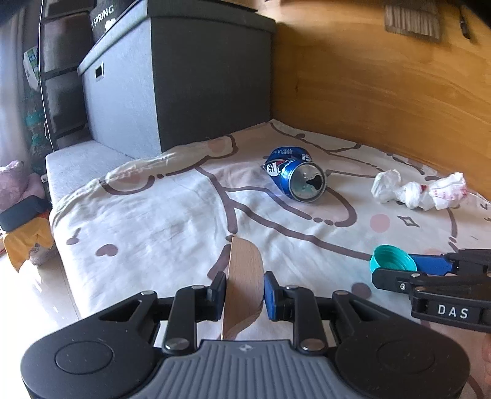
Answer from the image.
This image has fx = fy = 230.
<question>Tell me how wide the dented blue can near [290, 166] is. (in m)</question>
<answer>0.058 meters</answer>
<question>Looking at this photo, what's the depth of the dented blue can near [290, 166] in m?</question>
<answer>0.285 meters</answer>
